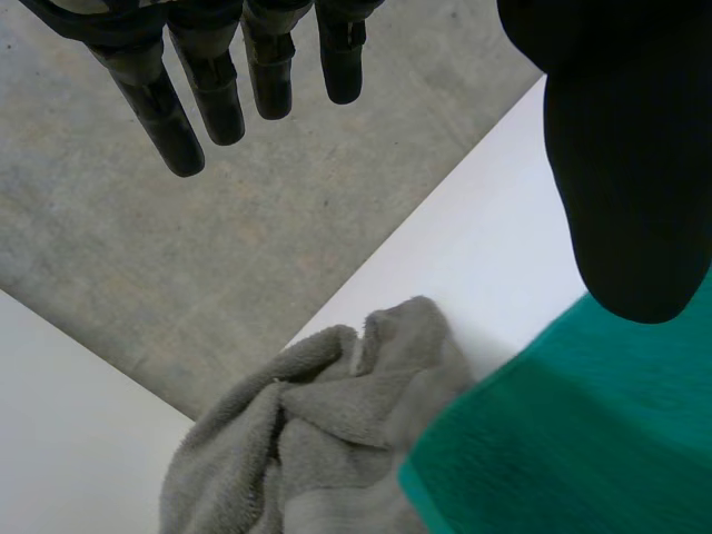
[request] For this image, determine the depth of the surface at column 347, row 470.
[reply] 0.285 m
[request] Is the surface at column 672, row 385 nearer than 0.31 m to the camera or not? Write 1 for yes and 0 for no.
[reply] 1
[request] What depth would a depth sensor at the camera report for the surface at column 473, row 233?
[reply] 0.444 m
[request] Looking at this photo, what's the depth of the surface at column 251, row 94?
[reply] 0.555 m
